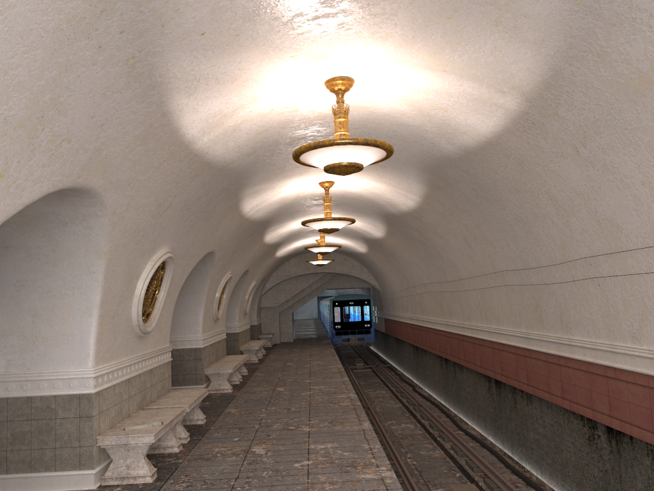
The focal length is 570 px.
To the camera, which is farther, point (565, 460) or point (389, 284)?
point (389, 284)

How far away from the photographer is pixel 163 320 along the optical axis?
8795 millimetres

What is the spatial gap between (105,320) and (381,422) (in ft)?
27.5

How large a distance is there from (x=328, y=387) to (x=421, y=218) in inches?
160

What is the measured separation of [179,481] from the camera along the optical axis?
6.00m

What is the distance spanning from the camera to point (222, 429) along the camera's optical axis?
843 centimetres

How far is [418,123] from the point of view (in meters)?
6.69

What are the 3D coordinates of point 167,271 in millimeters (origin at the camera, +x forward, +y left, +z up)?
(8099, 2279, -370)

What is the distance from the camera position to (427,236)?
1201 cm

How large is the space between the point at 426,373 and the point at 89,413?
12.4 m

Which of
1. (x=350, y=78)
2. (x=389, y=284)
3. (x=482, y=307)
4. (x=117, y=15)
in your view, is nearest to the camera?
(x=117, y=15)

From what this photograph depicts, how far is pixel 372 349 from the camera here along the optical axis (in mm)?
31717

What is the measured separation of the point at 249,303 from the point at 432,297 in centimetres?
769

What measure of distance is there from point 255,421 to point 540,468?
4.39 meters

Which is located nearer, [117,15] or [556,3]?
[117,15]

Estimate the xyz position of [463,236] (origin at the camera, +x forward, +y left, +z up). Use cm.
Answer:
(990, -239, 16)

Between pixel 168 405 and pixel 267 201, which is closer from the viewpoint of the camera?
pixel 168 405

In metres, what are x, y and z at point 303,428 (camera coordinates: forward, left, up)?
(8.22, 0.35, -2.66)

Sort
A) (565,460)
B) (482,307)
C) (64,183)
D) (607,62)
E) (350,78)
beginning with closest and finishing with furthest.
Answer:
(607,62) → (64,183) → (350,78) → (565,460) → (482,307)

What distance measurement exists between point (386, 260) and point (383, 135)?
1142 cm

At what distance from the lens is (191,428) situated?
857 centimetres

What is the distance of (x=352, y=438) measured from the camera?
24.7 ft

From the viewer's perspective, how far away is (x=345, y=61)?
5229 millimetres
